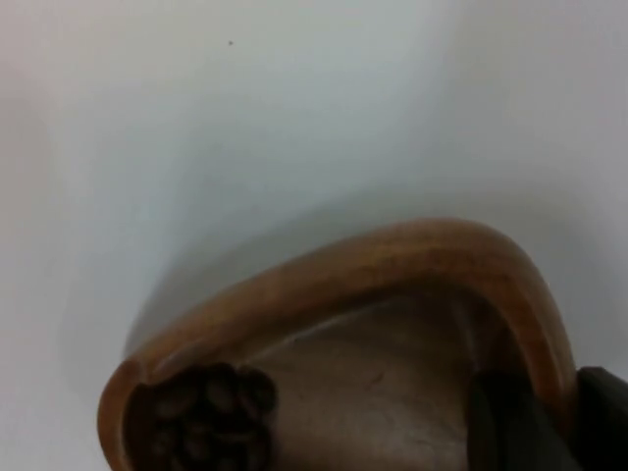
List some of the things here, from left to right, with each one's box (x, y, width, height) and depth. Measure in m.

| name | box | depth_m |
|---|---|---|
| dark coffee bean | [150, 426, 29, 30] | 0.125 |
| dark coffee bean | [155, 383, 44, 37] | 0.123 |
| dark coffee bean | [183, 435, 32, 27] | 0.125 |
| dark coffee bean | [205, 379, 32, 35] | 0.124 |
| dark coffee bean | [213, 430, 41, 15] | 0.126 |
| dark coffee bean | [238, 367, 40, 48] | 0.126 |

